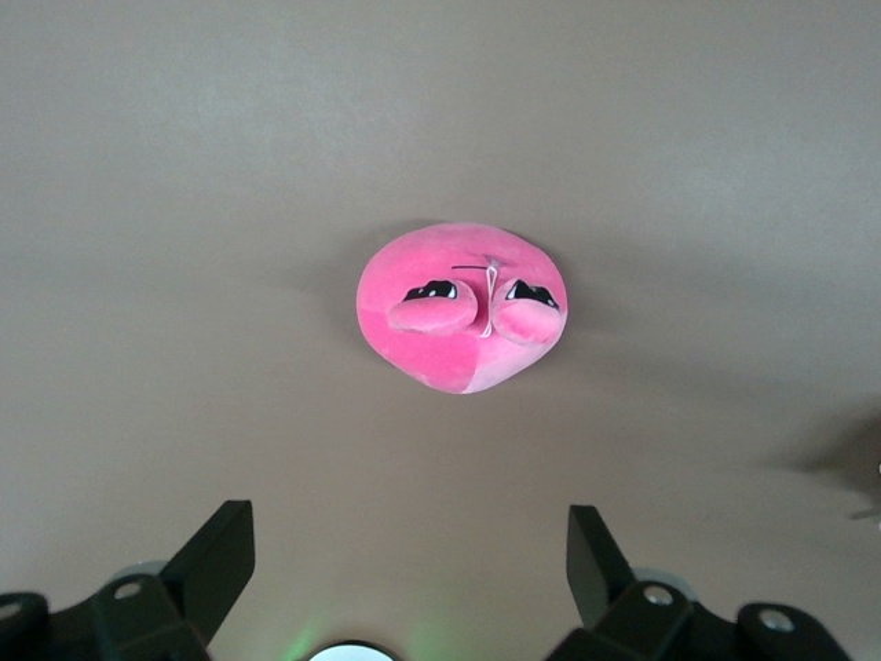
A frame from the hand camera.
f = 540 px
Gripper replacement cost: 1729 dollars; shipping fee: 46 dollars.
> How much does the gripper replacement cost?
The gripper replacement costs 1729 dollars.
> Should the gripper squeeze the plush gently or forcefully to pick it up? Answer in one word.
Gently
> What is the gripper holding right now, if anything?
Nothing; it's open and empty.
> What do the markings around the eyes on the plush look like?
The eyes are black with small white highlights, set above puffy pink bulges.
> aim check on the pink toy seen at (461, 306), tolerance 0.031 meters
no
